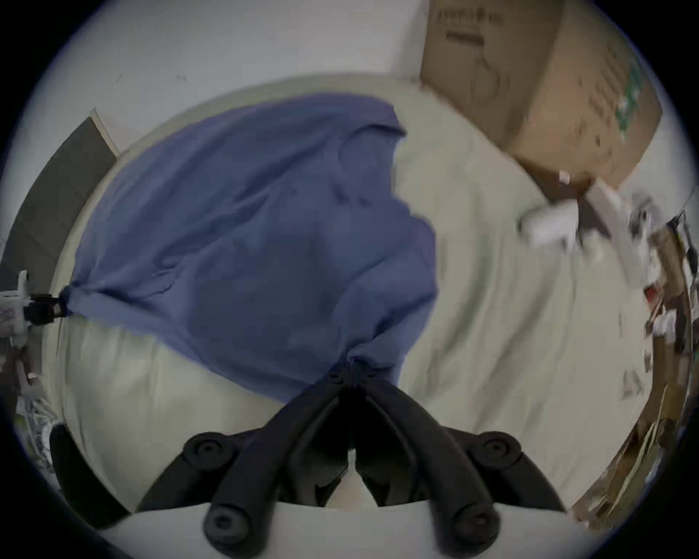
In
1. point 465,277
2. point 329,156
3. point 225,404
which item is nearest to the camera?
point 225,404

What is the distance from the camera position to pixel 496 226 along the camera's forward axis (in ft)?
0.528

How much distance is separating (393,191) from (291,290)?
125 millimetres

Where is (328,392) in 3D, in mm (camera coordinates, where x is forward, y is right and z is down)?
(78, -9, 47)

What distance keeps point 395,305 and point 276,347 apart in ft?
0.265

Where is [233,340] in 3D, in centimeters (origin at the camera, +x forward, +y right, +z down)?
(11.8, -7.6, 4.0)

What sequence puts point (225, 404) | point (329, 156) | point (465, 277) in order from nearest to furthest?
point (225, 404) < point (465, 277) < point (329, 156)

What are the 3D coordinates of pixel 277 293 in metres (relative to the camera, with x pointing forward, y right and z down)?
(0.132, -0.048, 0.009)

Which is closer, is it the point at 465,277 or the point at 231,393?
the point at 231,393

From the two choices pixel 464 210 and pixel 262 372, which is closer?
pixel 262 372

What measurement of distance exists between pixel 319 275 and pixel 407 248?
0.065m

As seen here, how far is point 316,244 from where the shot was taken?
14.2 centimetres

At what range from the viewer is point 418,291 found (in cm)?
13.3

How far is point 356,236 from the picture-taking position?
14.4 centimetres

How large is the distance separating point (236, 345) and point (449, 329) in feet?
0.465

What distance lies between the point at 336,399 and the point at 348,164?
179mm

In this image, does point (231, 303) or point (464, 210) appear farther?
point (464, 210)

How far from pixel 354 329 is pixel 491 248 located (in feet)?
0.449

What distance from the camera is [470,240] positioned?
154 mm

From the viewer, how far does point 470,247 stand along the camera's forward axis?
15.1cm

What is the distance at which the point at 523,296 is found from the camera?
133 mm

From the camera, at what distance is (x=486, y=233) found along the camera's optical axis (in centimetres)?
15.7

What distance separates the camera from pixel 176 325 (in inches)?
4.47
